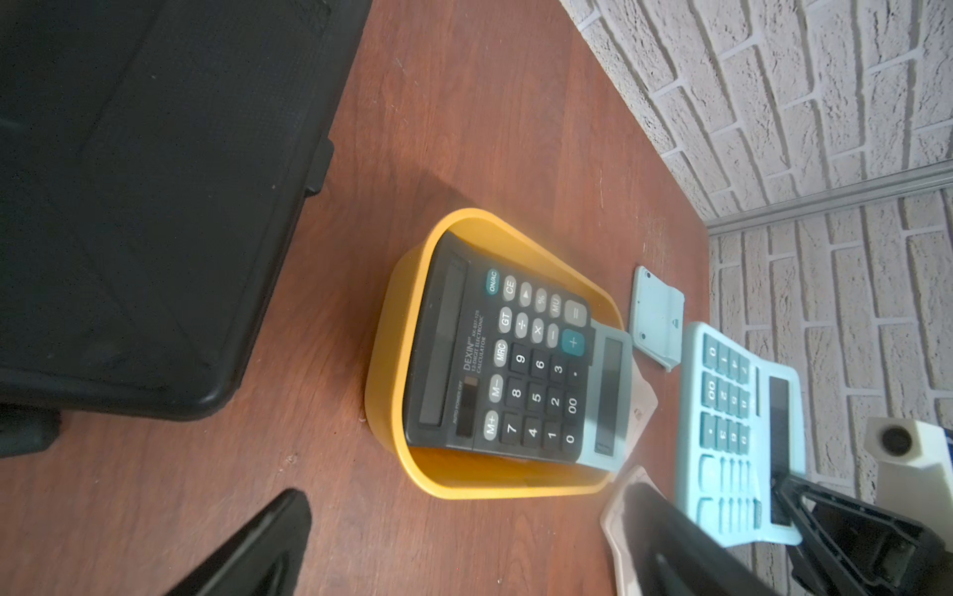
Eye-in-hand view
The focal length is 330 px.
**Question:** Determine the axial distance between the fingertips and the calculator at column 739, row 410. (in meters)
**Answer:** 0.11 m

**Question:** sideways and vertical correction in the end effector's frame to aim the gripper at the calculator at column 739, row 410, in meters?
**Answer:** right 0.18 m, down 0.07 m

